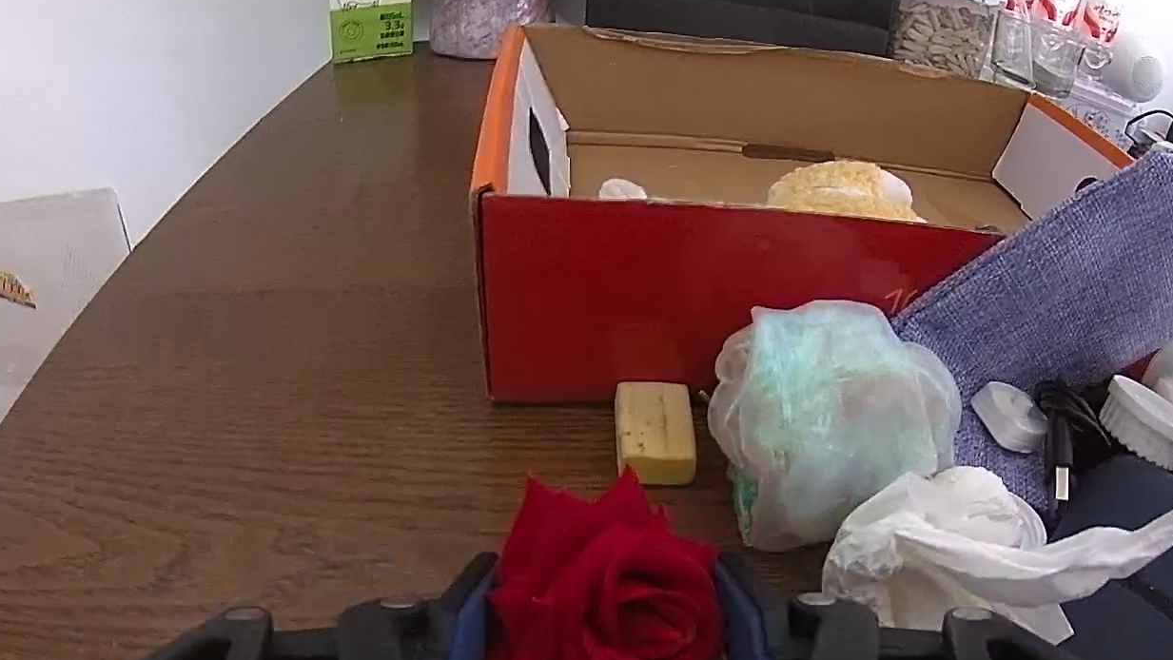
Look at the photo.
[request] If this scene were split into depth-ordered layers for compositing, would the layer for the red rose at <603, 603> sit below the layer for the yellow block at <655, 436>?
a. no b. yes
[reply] a
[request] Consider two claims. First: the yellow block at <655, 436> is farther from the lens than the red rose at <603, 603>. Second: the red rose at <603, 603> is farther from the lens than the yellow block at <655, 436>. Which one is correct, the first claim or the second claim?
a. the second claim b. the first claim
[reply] b
